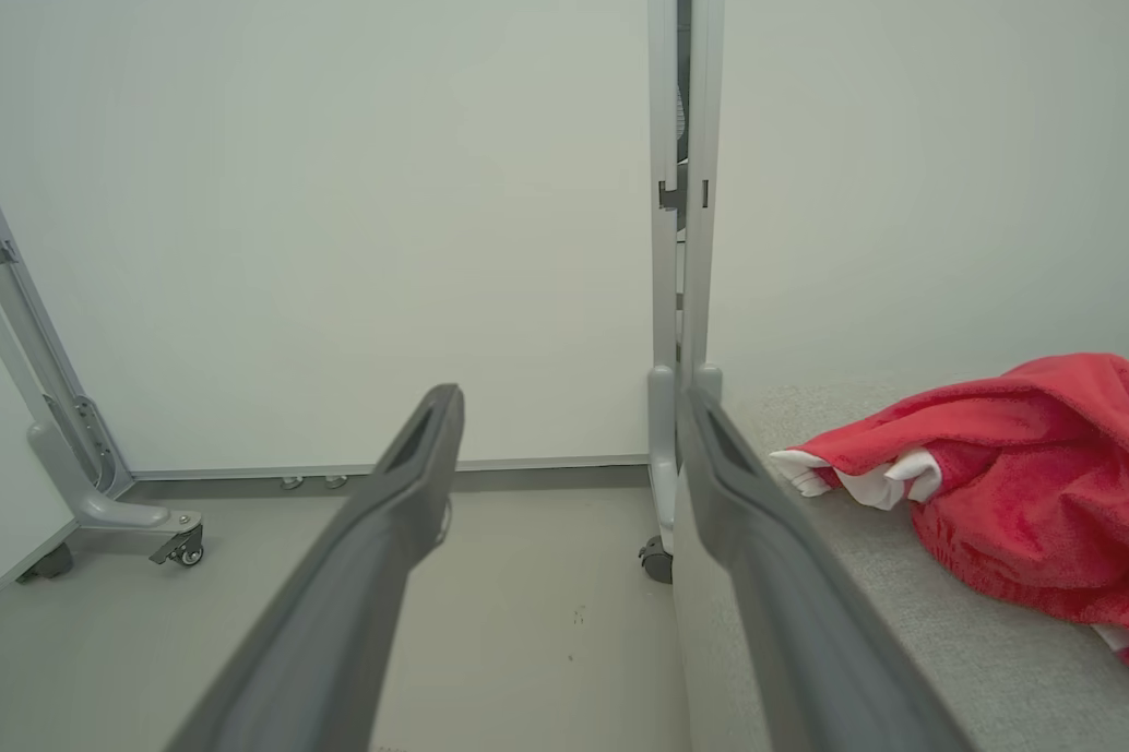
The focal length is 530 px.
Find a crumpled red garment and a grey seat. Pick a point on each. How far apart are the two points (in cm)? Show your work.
Crumpled red garment: at (1054, 511), depth ≈ 22.0 cm
Grey seat: at (987, 647), depth ≈ 23.9 cm
Gap in the image plane ≈ 7.0 cm
Depth gap = 23.9 − 22.0 = 1.9 cm
Distance = √(gap in the image plane² + depth gap²) = √(7.0² + 1.9²) = 7.3 cm
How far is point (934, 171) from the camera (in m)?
0.655
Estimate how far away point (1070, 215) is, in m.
0.661
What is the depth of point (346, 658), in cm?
6.2
